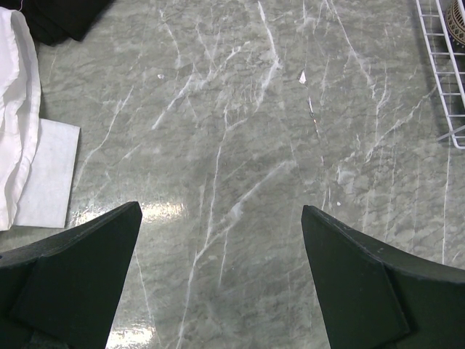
I need the approach-axis distance from the fingertips to the white cloth seen at (x=42, y=205).
a. 0.019 meters b. 0.128 meters c. 0.068 meters d. 0.036 meters
c.
Is the gripper going to be short of the black cloth seen at (x=55, y=21) even after moving 0.2 meters in the direction it points?
a. Yes b. No
a.
For alignment with the dish rack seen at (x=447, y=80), is a left correction of the hand required?
a. No b. Yes
a.
Which way is the black cloth seen at (x=55, y=21), left or right of the gripper jaws?
a. left b. right
a.
How far does the hand have to reach forward to get level with the dish rack?
a. 0.461 meters b. 0.760 meters c. 0.169 meters d. 0.279 meters
d.
How big is the sideways gap from the hand to the white cloth seen at (x=42, y=205), and which way?
a. 0.178 meters to the right b. 0.178 meters to the left
b.
